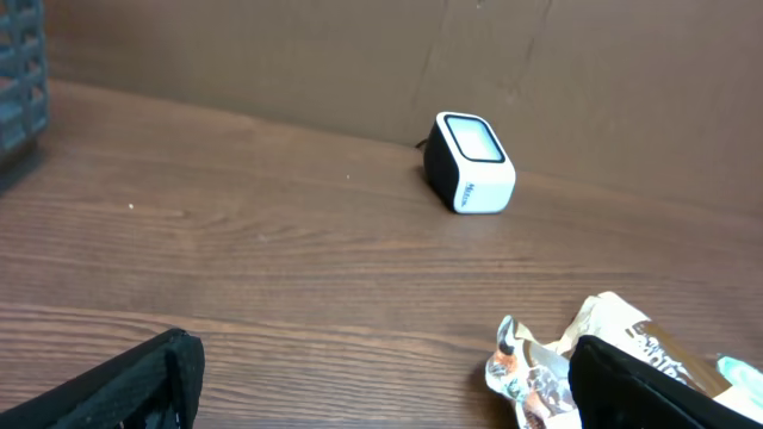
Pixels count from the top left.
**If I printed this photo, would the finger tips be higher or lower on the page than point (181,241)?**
Lower.

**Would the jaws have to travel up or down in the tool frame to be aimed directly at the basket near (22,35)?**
Up.

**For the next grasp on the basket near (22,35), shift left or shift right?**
Left.

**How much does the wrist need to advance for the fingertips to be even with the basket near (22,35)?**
25.3 centimeters.

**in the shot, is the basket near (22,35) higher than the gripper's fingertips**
Yes.

